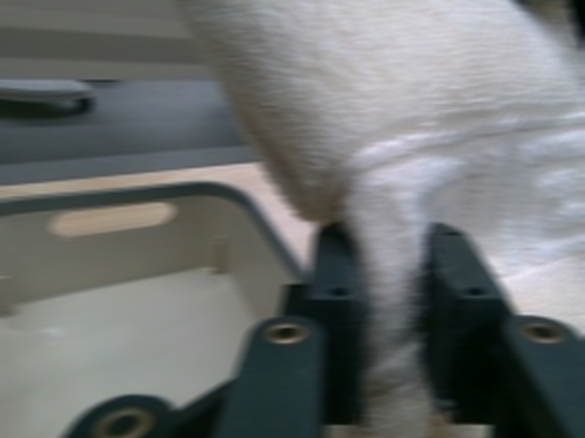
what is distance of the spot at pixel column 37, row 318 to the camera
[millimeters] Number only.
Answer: 355
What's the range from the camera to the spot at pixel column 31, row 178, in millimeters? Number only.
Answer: 1457
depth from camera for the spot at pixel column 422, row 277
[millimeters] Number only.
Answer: 91
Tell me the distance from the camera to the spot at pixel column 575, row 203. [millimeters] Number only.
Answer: 119
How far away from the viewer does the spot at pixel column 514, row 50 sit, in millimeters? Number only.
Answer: 114
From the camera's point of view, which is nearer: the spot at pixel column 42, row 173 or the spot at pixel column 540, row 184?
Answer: spot at pixel column 540, row 184
